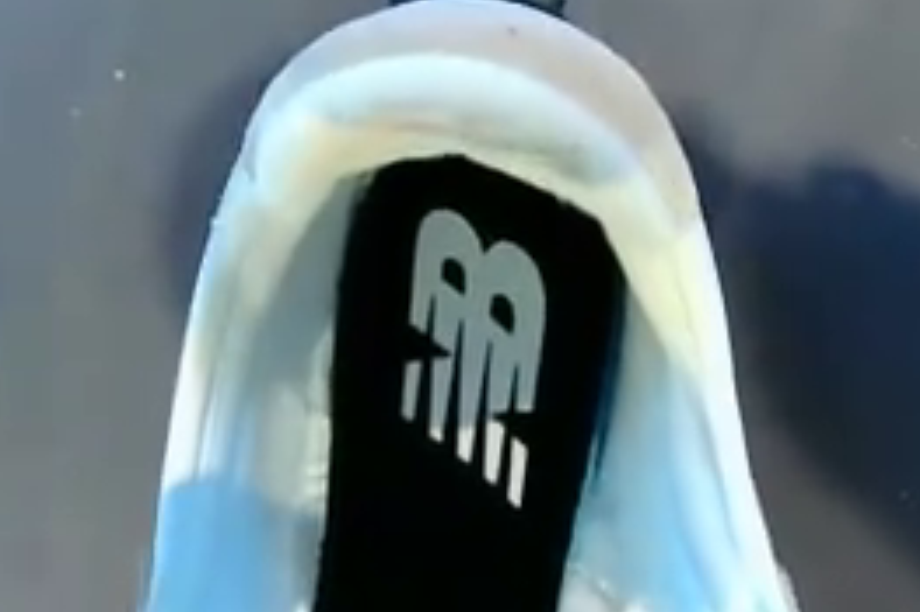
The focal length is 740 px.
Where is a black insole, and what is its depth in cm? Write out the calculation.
Pixel: (449, 473)
Edges: (329, 473), (583, 492)
Size in the image = √((583 - 329)² + (492 - 473)²) = 255 px
True size ≈ 5.4 cm
Distance = focal length · true size / size in the image = 740 · 5.4 / 255 = 15.7 cm
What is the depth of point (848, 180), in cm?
18.3
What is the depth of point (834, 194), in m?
0.18
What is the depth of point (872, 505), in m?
0.20
